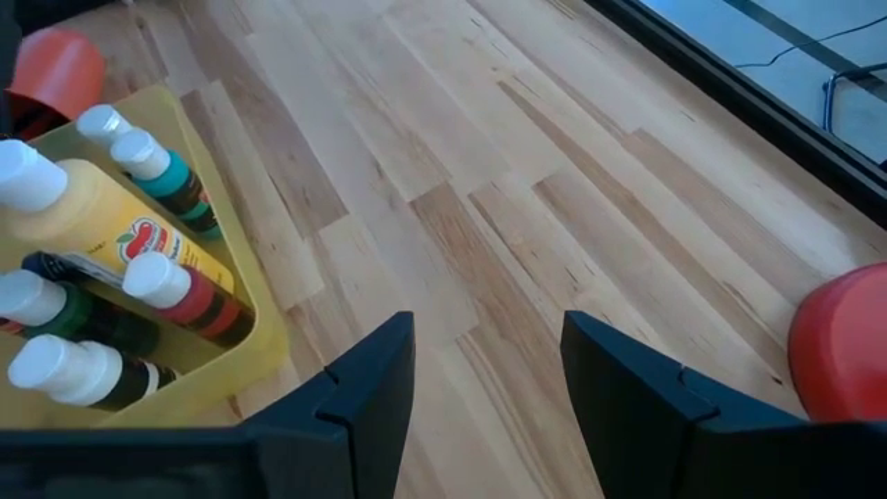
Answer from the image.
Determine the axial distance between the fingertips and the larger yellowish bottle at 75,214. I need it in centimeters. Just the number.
11.6
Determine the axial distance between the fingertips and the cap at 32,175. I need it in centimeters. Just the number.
10.6
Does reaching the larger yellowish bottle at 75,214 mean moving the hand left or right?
left
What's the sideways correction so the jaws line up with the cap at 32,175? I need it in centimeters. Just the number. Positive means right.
-20.4
